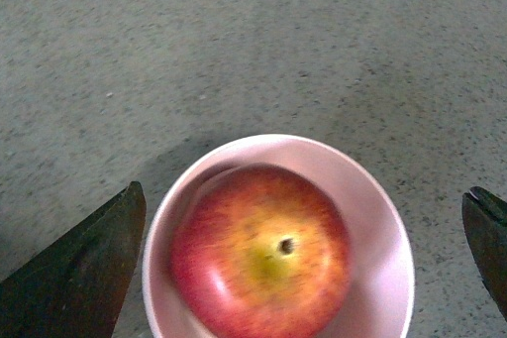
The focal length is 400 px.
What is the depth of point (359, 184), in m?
0.190
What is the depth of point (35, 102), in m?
0.243
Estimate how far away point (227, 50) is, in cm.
27.8
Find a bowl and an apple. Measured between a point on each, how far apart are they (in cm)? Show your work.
Bowl: pixel (373, 318), depth ~ 17.4 cm
Apple: pixel (260, 263), depth ~ 13.9 cm
Gap across the image ~ 6.2 cm
Depth gap = 17.4 - 13.9 = 3.5 cm
Straight-line distance = sqrt(gap across the image**2 + depth gap**2) = sqrt(6.2**2 + 3.5**2) = 7.1 cm
